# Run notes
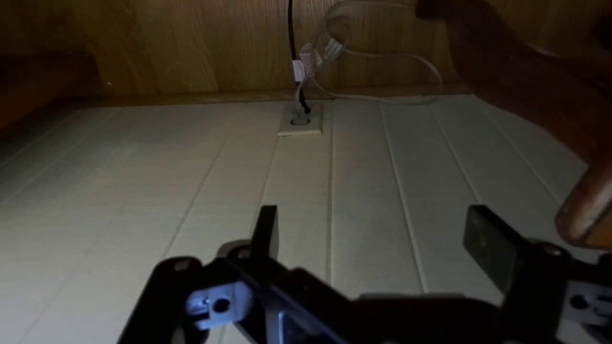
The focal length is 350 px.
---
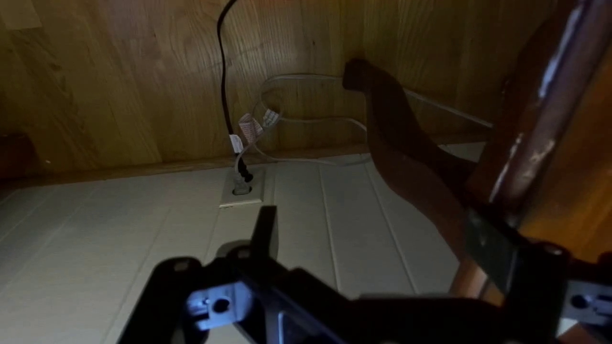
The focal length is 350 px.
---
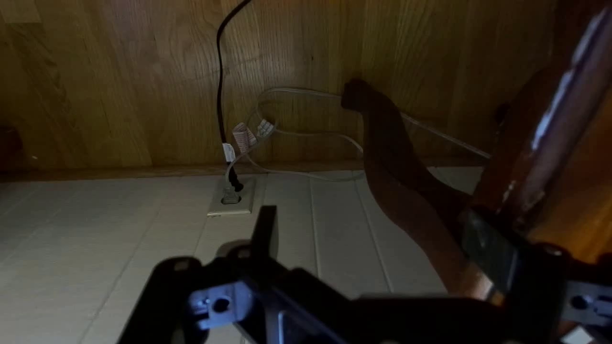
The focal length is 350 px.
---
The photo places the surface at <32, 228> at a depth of 52.2 cm.
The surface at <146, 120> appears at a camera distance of 61.9 cm.
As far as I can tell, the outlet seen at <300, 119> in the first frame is 55.7 cm from the camera.
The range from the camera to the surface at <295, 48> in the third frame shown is 56.9 cm.
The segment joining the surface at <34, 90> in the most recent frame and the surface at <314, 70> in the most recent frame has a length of 47.0 cm.
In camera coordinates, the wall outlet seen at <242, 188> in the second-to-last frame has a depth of 57.3 cm.
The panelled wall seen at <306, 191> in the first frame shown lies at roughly 42.3 cm from the camera.
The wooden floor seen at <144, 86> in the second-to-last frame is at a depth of 59.5 cm.
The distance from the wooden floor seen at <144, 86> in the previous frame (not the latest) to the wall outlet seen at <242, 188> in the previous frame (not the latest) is 24.4 cm.
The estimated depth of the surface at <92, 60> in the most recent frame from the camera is 56.8 cm.
